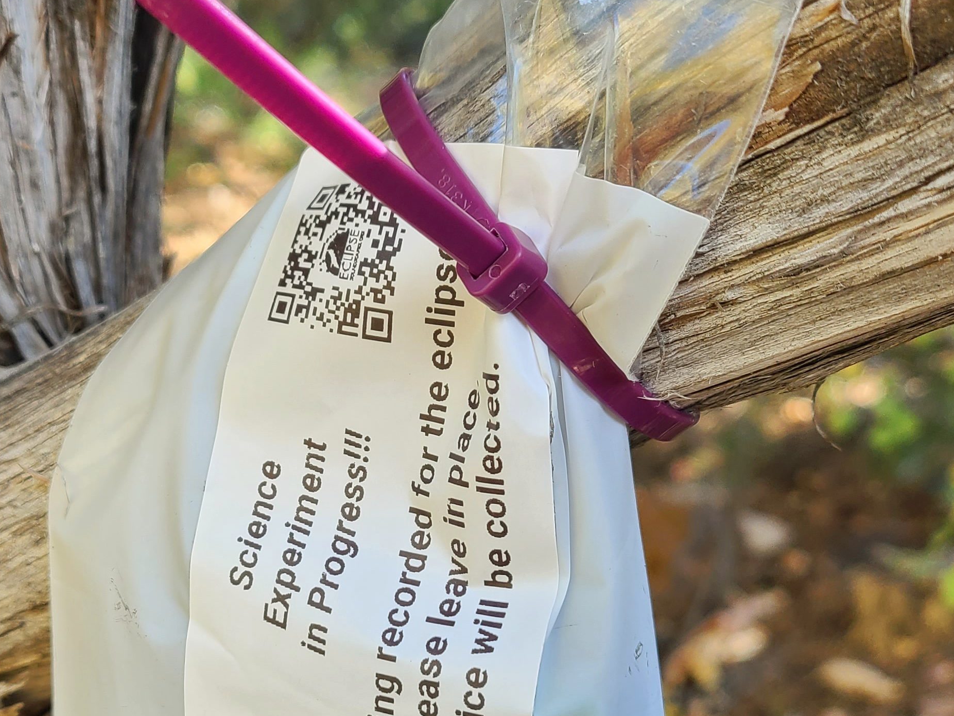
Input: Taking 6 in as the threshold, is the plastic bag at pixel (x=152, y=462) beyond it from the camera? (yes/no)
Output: yes
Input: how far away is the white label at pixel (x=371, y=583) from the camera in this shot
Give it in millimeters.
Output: 229 mm
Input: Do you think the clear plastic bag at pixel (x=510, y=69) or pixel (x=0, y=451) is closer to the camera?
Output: the clear plastic bag at pixel (x=510, y=69)
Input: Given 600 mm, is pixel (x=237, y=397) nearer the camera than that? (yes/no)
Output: yes
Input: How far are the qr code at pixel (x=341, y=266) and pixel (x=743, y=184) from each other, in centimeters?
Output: 5.2 cm
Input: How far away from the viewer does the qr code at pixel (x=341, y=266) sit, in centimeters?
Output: 23.1 cm
